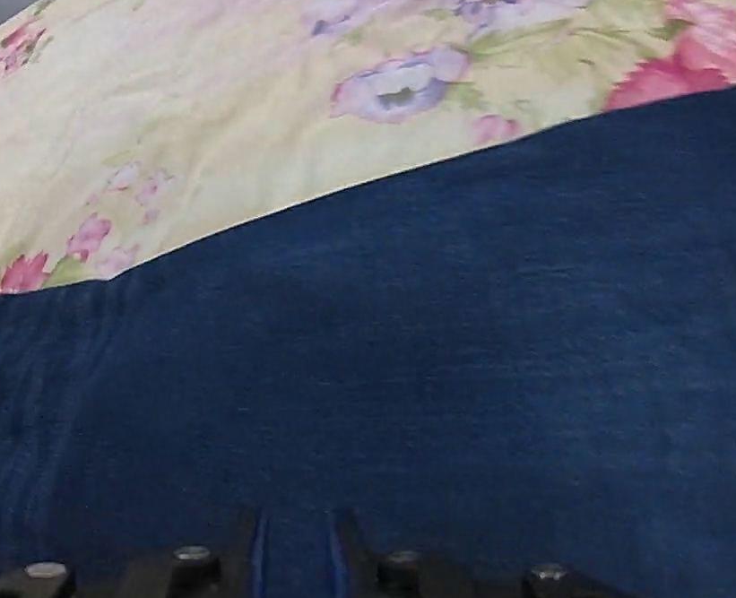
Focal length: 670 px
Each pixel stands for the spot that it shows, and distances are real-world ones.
The distance from pixel column 357, row 27 to pixel column 384, row 360 is 0.29 metres.
The camera is separated from pixel column 384, row 360 by 0.24 metres.
Pixel column 733, row 271 sits 0.21 metres from the camera.
The range from the camera to pixel column 152, row 236 is 0.38 metres.
Pixel column 643, row 455 appears at a camera distance of 0.19 metres.
The z-distance from the camera to pixel column 550, row 537 is 0.18 metres.
